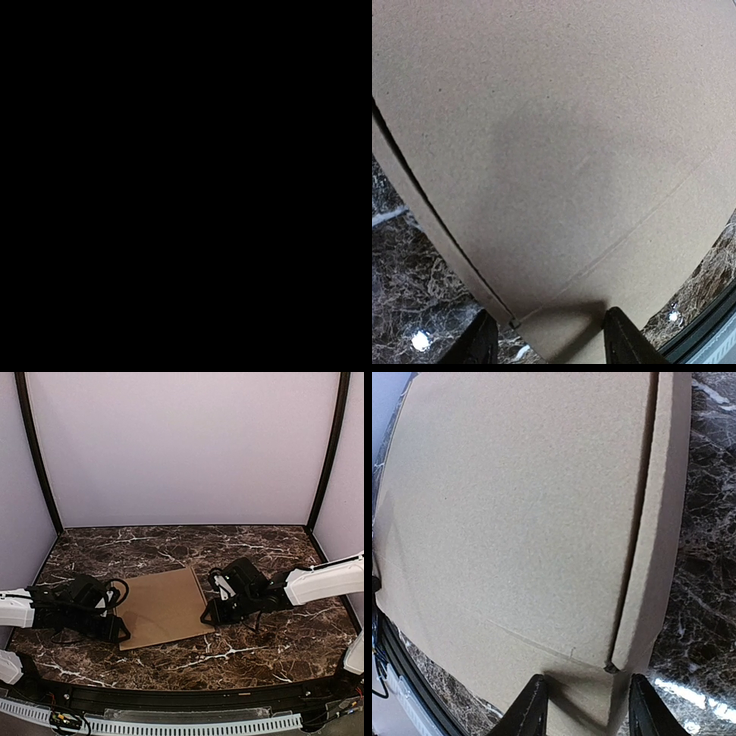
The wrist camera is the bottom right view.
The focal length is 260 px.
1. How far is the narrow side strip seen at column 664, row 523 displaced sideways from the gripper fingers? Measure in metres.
0.023 meters right
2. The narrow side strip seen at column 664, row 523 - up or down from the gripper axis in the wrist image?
Up
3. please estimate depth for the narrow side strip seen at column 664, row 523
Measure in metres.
0.078 meters
